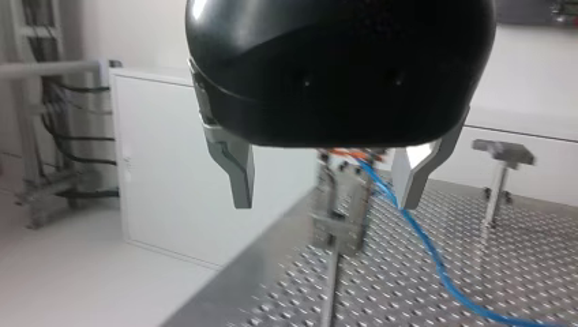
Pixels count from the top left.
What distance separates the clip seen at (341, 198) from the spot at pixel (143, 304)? They're about 132.2 centimetres apart.
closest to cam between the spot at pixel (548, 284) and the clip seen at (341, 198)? That's the clip seen at (341, 198).
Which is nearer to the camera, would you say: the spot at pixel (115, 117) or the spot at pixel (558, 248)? The spot at pixel (558, 248) is closest.
